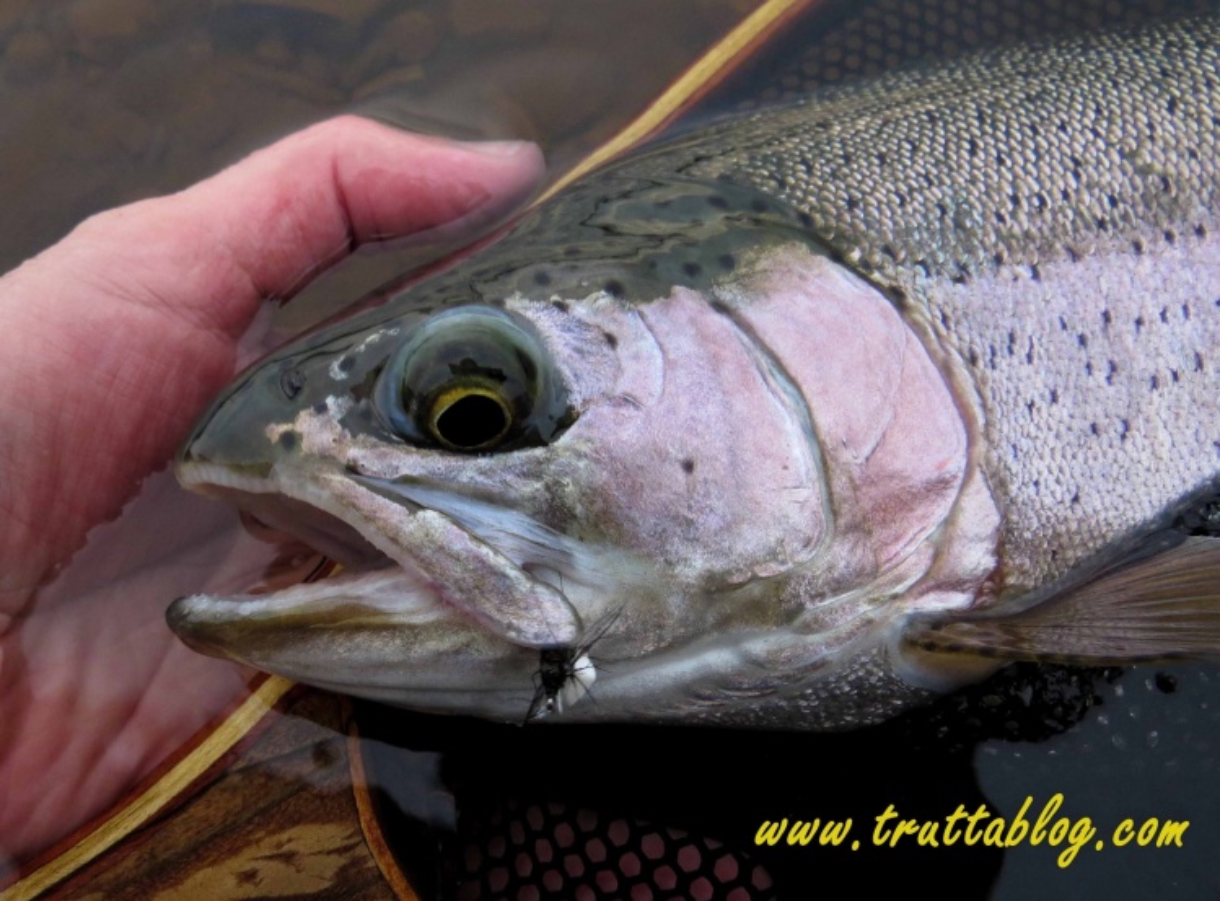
Question: In this picture, how far from the camera is the fishing fly? (Unit: cm)
Answer: 14.0 cm

Question: The fishing fly: how long? (Unit: cm)
Answer: 1.6 cm

